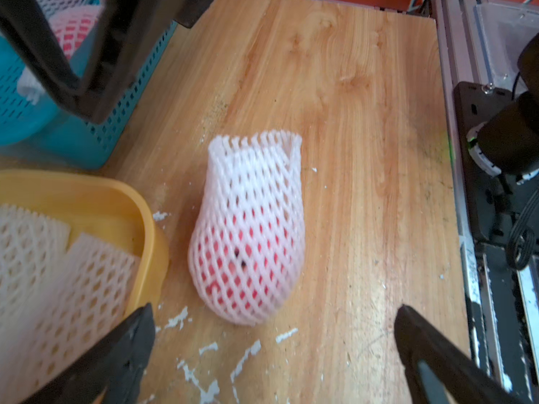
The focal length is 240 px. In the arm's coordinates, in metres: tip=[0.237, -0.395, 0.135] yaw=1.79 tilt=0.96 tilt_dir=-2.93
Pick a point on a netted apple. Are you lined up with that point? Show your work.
Netted apple: at (251, 242)
Spot straight below the gripper: (273, 318)
Error right in the picture ≈ -0.013 m
Error up in the picture ≈ 0.036 m
Picture right, in the arm's axes = (cos(yaw), sin(yaw)) = (cos(1.79), sin(1.79)) = (-0.217, 0.976)
Picture up, in the arm's axes = (-sin(yaw), cos(yaw)) = (-0.976, -0.217)
Move = error right × picture right + error up × picture up = -0.013 × (-0.217, 0.976) + 0.036 × (-0.976, -0.217) = (-0.032, -0.020) m
Target = tip + move = (0.237, -0.395) + (-0.032, -0.020) = (0.205, -0.415) m
Length of the move = √((-0.032)² + (-0.020)²) = 0.038 m
Lined up (within 0.02 m)? 0.038 ≥ 0.02, so no
